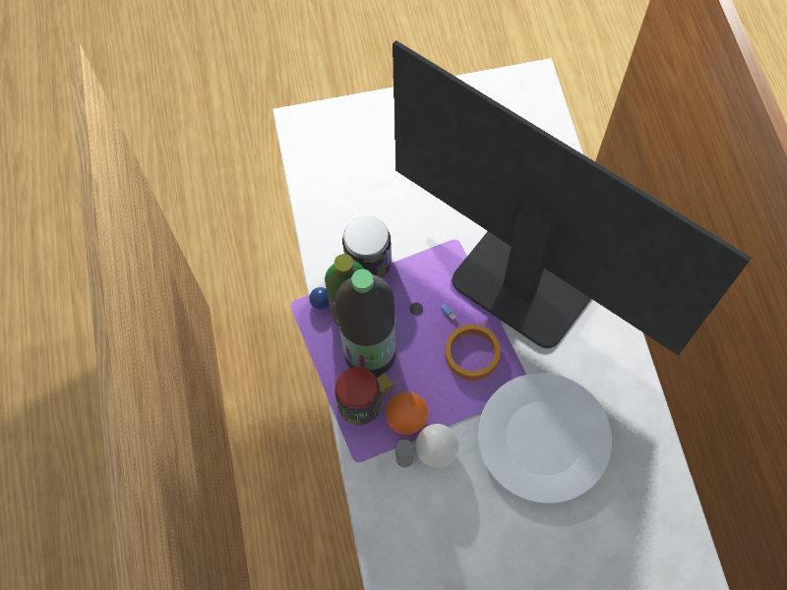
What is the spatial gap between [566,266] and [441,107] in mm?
338

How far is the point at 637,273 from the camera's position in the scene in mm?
1424

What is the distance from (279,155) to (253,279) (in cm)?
40.2

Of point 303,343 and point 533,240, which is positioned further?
point 303,343

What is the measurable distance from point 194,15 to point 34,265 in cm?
94.8

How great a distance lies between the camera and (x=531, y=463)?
5.176 feet

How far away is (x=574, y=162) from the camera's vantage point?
4.275ft

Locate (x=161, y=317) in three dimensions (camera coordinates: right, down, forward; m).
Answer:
(-0.447, 0.043, 1.870)

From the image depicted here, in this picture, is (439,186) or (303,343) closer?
(439,186)

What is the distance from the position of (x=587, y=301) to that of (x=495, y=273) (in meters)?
0.17

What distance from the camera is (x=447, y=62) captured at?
2.97 metres

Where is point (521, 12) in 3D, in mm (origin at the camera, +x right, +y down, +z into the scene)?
(403, -887, 3041)

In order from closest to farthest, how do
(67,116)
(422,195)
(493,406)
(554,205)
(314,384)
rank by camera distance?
(554,205) → (493,406) → (422,195) → (314,384) → (67,116)

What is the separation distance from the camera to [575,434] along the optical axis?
159.6 cm

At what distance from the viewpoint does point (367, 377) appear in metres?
1.54

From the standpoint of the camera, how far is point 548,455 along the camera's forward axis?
158.3cm

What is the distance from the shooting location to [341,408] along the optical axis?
1.55m
